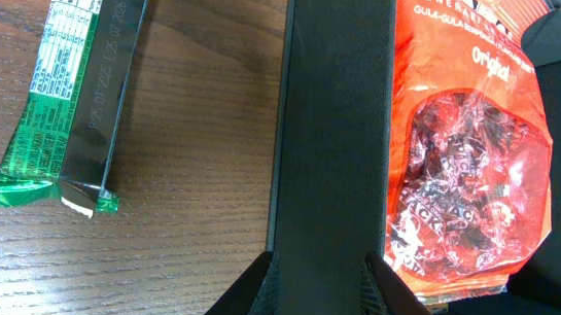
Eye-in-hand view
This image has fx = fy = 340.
Left/right offset of the green foil-wrapped bar at pixel (74, 79) with respect to the end effector (meters)? -> left by 0.084
Left/right offset of the red bag at pixel (469, 142) with respect to the end effector (meters)? -> right by 0.062
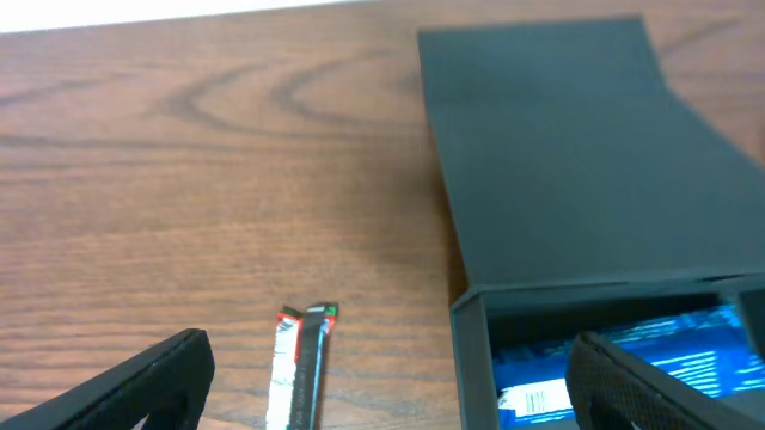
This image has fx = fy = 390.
Left/right offset of the small red-green stick wrapper at pixel (303, 370) with respect to the end effector (meters)? -> left by 0.050
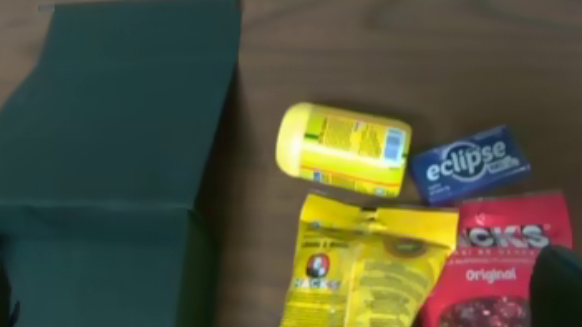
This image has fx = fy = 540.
Left/right offset of the yellow tub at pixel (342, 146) with respect to the end effector (meters)? -> right by 0.054
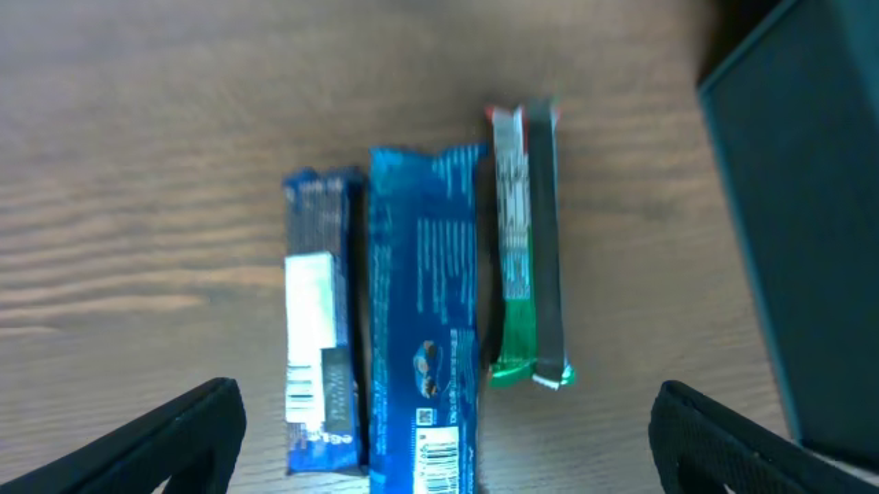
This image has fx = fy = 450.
Left/right offset of the blue packet at pixel (422, 330) with respect to the end effector (meters)? -> left by 0.008
